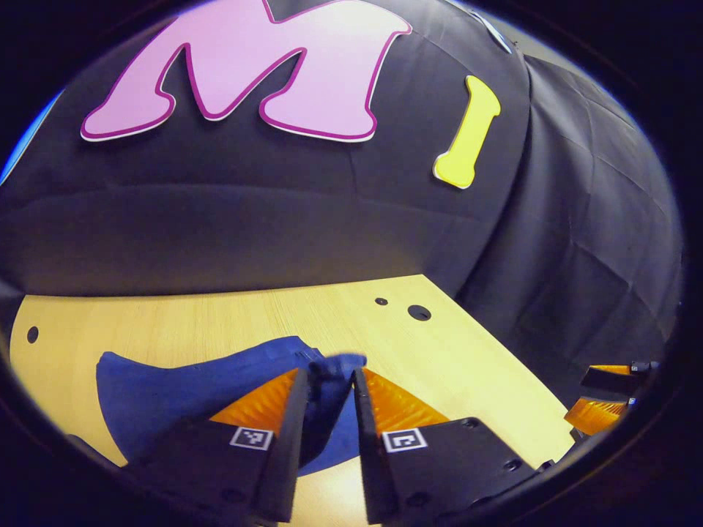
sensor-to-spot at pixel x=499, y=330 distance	70.5 centimeters.
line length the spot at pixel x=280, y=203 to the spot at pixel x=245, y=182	6.0 centimeters.
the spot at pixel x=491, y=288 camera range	71.9 centimeters.
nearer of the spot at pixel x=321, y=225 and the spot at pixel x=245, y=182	The spot at pixel x=245, y=182.
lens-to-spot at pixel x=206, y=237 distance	27.2 centimeters.
